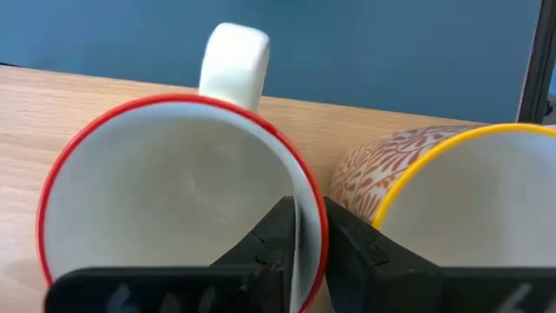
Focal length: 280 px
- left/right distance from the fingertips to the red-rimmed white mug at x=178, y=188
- left by 2.5 inches
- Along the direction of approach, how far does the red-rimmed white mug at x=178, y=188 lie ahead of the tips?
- roughly 1.4 inches
